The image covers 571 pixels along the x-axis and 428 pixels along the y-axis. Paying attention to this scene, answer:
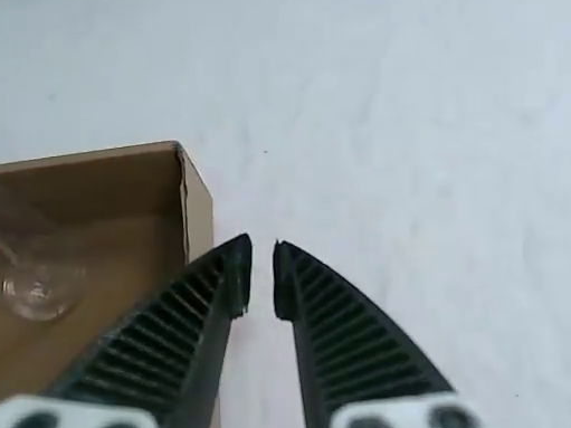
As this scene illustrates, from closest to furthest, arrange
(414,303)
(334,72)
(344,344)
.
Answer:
(344,344) → (414,303) → (334,72)

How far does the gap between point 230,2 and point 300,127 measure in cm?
9.4

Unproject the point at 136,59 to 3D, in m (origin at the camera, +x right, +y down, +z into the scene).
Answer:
(-0.083, -0.086, 0.277)

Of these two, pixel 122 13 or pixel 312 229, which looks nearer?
pixel 312 229

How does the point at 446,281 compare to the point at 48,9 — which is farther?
the point at 48,9

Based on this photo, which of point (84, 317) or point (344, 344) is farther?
point (84, 317)

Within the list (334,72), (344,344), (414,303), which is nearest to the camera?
(344,344)

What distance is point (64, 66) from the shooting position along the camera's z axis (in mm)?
282

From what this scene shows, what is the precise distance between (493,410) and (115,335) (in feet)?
0.49

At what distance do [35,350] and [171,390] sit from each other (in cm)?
16.1

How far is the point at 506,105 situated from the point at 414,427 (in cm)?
19.8

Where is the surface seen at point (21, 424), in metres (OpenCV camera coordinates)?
(-0.039, 0.031, 0.076)

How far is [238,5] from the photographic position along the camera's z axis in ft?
0.93

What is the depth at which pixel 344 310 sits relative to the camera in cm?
11.2

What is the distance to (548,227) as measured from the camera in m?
0.21

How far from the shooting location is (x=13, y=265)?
23.2cm

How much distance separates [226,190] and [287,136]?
0.04 m

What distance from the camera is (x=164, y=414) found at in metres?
0.08

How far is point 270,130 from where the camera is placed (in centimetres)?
24.9

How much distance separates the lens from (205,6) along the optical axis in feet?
0.94

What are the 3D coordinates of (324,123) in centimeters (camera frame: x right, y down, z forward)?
(1.9, -4.4, 24.7)

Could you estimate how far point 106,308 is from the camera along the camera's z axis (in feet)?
0.73
